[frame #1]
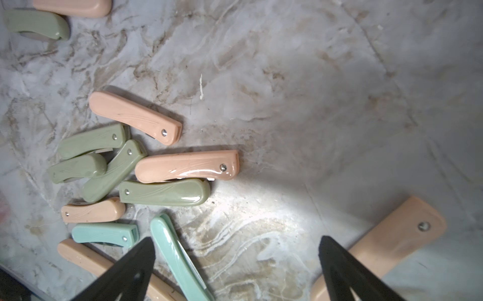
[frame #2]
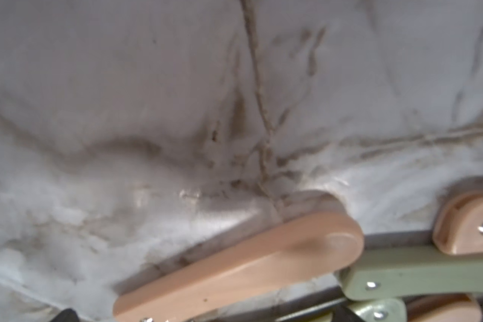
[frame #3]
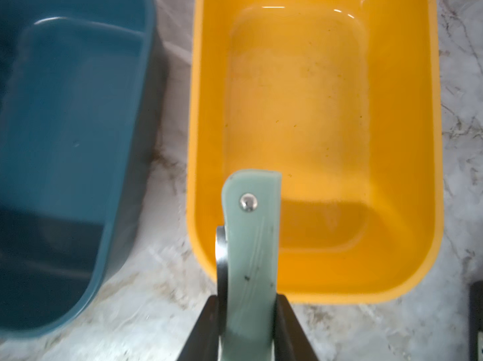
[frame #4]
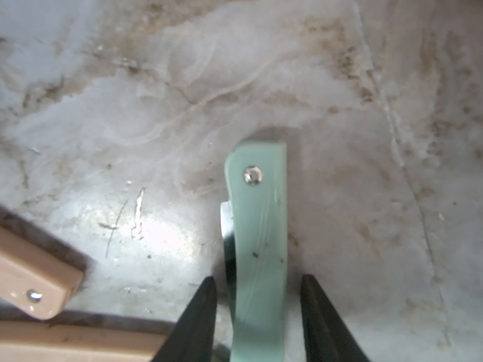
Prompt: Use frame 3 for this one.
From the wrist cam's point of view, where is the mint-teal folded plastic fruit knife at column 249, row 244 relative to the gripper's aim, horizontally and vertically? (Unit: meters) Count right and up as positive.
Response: [0.000, 0.029]

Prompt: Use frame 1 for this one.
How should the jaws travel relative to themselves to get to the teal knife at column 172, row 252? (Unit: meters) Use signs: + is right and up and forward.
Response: [-0.061, -0.061, 0.037]

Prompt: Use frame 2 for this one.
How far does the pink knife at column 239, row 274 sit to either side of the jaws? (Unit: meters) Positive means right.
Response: 0.012

